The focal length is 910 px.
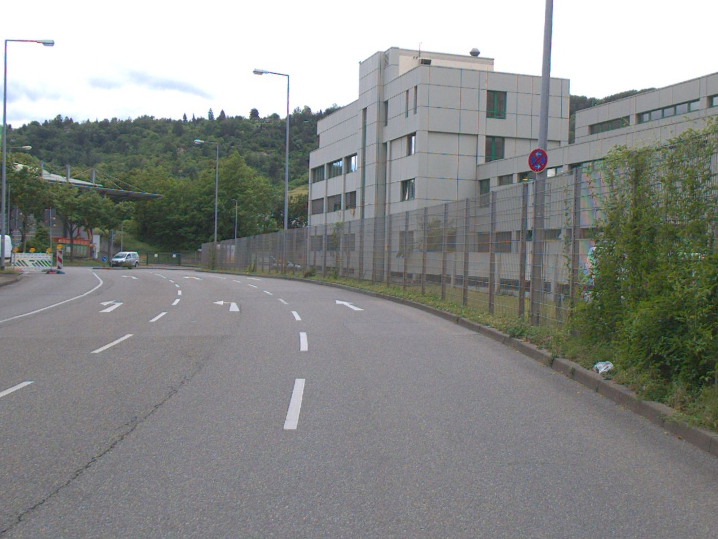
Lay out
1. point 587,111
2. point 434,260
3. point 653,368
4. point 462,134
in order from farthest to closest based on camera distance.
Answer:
point 462,134 > point 587,111 > point 434,260 > point 653,368

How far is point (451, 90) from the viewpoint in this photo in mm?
72445

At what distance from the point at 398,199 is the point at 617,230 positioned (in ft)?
216

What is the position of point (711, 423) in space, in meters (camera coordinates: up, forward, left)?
(-1.21, 7.40, -2.91)

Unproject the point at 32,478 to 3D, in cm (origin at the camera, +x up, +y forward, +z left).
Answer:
(-135, 634, 221)

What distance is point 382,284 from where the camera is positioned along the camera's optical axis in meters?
32.5

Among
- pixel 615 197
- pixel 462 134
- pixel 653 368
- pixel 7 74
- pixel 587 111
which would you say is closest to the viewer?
pixel 653 368

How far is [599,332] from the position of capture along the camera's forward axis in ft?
40.3

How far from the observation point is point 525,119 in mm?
74281

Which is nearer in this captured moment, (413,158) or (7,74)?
(7,74)

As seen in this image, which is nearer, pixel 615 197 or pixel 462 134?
pixel 615 197

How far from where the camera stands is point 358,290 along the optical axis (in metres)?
34.1

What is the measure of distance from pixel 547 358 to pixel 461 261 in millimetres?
9853

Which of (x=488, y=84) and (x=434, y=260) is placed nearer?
(x=434, y=260)

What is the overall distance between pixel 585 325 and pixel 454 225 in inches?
408

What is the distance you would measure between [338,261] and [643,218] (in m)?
30.9

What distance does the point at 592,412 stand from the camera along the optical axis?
28.6 ft

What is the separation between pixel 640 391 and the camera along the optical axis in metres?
9.16

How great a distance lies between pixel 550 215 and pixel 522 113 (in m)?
61.1

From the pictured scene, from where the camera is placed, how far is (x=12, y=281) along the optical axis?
41168 millimetres

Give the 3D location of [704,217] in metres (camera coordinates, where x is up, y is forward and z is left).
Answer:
(0.49, 8.82, -3.41)

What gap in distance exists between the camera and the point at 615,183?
1178 cm

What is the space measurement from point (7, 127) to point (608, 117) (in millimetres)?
39197
